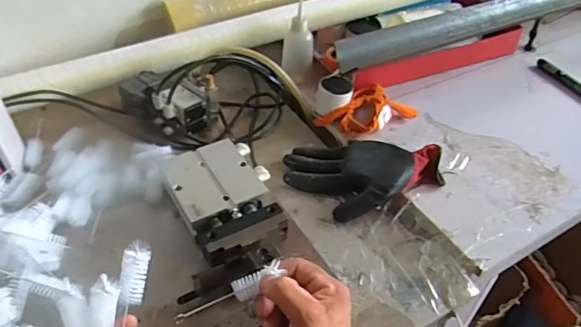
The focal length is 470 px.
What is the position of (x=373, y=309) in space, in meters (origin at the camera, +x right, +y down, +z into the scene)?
(0.091, 0.158, 0.498)

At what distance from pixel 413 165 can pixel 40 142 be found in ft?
1.70

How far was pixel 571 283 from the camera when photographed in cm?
125.5

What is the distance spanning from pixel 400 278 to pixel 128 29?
0.58 metres

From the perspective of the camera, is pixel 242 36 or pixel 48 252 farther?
pixel 242 36

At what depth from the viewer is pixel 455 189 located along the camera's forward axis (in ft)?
1.98

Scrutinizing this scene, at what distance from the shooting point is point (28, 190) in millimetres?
602

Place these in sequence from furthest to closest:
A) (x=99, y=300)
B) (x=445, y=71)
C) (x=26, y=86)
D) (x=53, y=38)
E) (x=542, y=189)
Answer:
(x=445, y=71)
(x=53, y=38)
(x=26, y=86)
(x=542, y=189)
(x=99, y=300)

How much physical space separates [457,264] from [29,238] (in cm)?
46.7

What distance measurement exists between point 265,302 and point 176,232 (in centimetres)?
18.4

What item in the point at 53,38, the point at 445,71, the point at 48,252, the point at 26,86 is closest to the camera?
the point at 48,252

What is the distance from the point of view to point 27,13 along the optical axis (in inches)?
27.69

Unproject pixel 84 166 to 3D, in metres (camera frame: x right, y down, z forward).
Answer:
(-0.264, 0.005, 0.620)

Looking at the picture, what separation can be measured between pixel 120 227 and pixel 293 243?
8.07 inches

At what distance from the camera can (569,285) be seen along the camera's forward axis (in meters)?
1.26

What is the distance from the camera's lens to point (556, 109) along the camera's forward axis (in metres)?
0.77

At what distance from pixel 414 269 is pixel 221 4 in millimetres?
542

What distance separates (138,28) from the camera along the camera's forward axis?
0.80 metres

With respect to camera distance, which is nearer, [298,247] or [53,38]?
[298,247]

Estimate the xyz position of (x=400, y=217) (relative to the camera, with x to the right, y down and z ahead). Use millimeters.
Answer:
(138, 68, 579)

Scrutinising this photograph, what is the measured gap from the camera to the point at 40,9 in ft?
2.33

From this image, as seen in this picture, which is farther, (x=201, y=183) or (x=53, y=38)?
(x=53, y=38)

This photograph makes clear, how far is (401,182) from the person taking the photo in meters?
0.59
